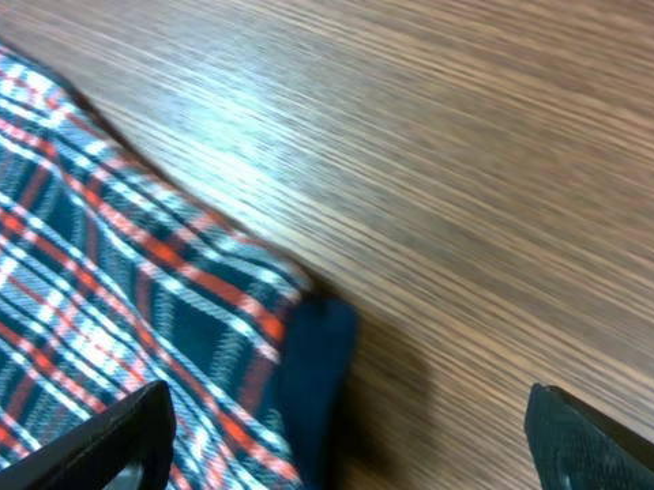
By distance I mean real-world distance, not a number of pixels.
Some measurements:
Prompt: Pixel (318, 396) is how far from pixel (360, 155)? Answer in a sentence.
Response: It's about 80 mm.

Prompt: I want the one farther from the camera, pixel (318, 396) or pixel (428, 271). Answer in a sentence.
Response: It would be pixel (428, 271).

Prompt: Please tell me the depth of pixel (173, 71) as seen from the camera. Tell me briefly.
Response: Depth: 181 mm.

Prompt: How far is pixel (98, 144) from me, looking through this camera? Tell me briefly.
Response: Close to 168 mm.

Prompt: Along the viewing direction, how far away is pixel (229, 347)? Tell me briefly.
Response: 130 mm from the camera.

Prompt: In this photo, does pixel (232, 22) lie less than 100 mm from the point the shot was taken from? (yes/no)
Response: no

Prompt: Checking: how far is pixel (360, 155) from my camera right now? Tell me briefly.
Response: Roughly 151 mm from the viewpoint.

